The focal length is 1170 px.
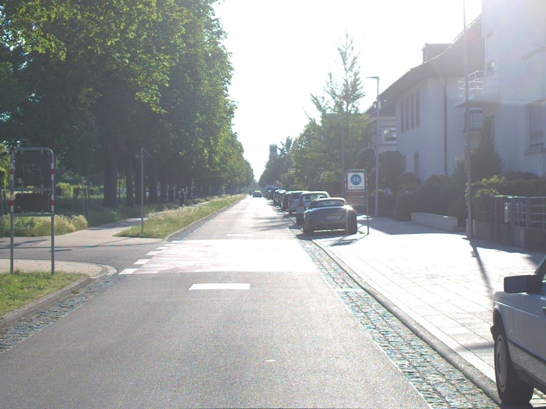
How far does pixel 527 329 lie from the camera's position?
7.70m

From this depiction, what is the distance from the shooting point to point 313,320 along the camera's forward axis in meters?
14.0

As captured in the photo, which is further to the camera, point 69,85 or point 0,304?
point 69,85

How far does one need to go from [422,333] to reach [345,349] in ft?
5.85

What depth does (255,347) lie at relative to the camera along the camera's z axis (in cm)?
1150

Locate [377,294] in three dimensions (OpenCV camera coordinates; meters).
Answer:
(1.59, 1.37, 17.89)

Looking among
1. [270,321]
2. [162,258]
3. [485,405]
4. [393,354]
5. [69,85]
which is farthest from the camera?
[69,85]

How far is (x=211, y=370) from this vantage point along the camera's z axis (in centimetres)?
996

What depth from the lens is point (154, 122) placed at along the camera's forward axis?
220ft

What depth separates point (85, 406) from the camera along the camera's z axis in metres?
8.37

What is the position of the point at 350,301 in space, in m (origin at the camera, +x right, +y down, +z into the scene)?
(1.11, 1.39, 16.76)

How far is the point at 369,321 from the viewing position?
46.5ft

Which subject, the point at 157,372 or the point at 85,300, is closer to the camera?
the point at 157,372

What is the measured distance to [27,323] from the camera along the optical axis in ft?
46.2

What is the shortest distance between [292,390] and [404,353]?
2372 millimetres

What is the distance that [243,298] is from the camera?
16.9 m

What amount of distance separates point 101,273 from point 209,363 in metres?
11.5

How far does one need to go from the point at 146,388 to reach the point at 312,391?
1.29 m

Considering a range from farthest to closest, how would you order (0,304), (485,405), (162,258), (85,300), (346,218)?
1. (346,218)
2. (162,258)
3. (85,300)
4. (0,304)
5. (485,405)

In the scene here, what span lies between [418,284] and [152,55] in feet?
103

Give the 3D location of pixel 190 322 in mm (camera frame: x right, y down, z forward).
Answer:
(-965, 1375, 13738)

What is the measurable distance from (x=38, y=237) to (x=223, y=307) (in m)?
20.9

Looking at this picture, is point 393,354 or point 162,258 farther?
point 162,258
